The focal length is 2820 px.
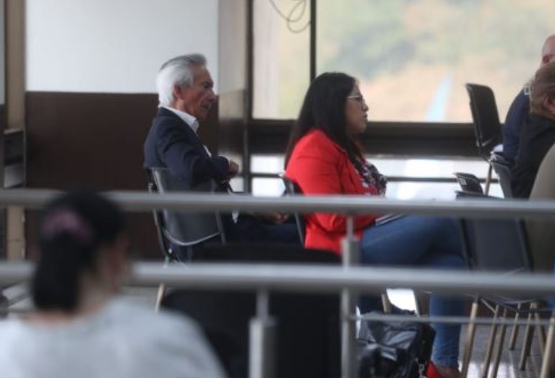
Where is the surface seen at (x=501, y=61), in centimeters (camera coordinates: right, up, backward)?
(141, 81, -1782)

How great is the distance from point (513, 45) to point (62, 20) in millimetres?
3888

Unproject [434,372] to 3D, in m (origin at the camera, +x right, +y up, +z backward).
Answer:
(0.53, -0.62, -9.53)

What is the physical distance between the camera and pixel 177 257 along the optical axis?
10568 mm

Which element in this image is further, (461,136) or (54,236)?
(461,136)

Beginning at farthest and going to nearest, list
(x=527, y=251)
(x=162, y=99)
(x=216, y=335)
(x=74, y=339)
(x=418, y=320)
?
(x=162, y=99) > (x=527, y=251) > (x=418, y=320) > (x=216, y=335) > (x=74, y=339)

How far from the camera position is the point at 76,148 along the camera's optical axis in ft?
49.7

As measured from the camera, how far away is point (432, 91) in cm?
1811

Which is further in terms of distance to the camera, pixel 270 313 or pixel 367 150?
pixel 367 150

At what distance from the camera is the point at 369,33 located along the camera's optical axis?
18.0 m

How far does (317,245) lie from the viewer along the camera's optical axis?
962cm

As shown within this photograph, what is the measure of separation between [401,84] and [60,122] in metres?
3.62

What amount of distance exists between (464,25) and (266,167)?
5.12ft

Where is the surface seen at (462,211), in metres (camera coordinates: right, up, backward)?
(0.39, -0.05, -6.00)

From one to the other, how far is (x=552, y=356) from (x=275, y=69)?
29.3ft

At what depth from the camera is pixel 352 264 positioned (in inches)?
248

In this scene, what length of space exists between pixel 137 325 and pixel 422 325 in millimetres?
4672

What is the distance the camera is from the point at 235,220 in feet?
35.3

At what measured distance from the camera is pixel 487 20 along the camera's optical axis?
17.7 meters

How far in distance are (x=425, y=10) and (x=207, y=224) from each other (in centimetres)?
767

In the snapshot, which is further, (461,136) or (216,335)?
(461,136)

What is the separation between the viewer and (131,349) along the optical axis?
397 centimetres

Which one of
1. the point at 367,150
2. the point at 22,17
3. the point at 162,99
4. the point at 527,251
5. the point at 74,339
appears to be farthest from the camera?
the point at 367,150
